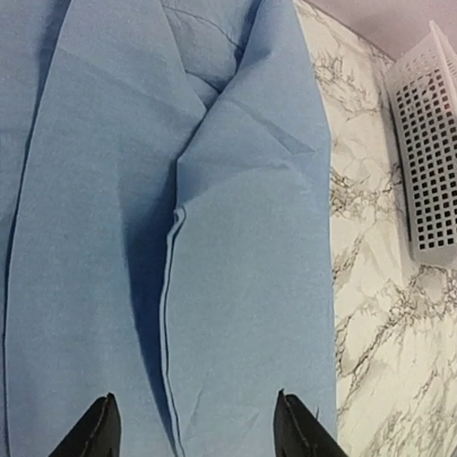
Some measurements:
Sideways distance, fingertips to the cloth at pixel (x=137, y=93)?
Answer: Left 0.031 m
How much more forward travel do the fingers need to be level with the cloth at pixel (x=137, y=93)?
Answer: 0.138 m
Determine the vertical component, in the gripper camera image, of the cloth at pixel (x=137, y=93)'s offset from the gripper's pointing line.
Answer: Up 0.066 m
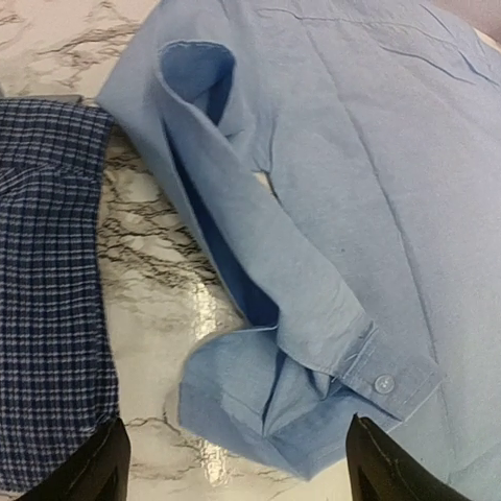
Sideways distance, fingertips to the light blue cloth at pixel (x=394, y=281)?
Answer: Right 0.123 m
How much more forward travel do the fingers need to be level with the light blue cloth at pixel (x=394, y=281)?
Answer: 0.163 m
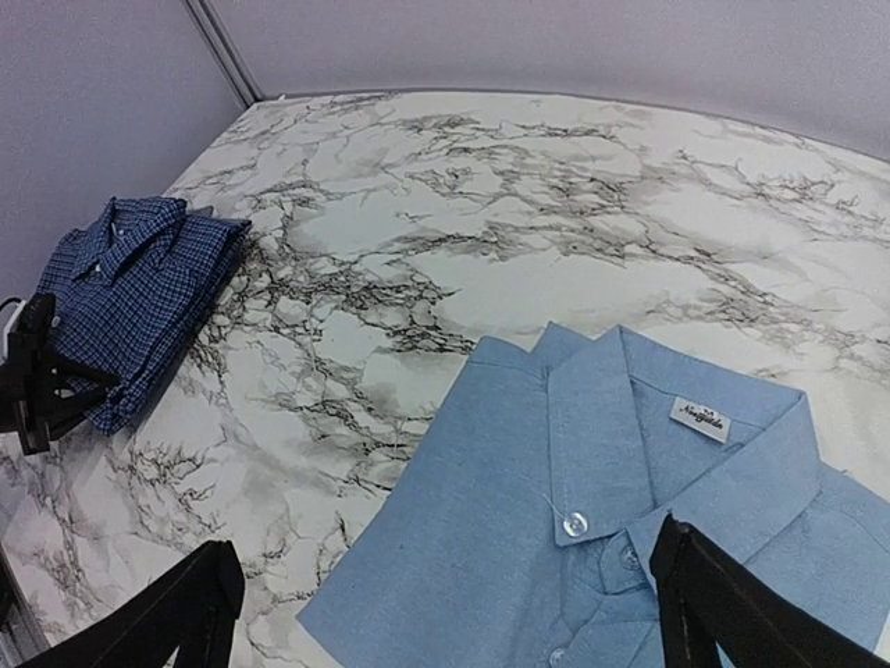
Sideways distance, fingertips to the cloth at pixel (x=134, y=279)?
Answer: Left 0.282 m
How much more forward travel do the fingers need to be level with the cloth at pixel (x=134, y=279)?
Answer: 0.312 m
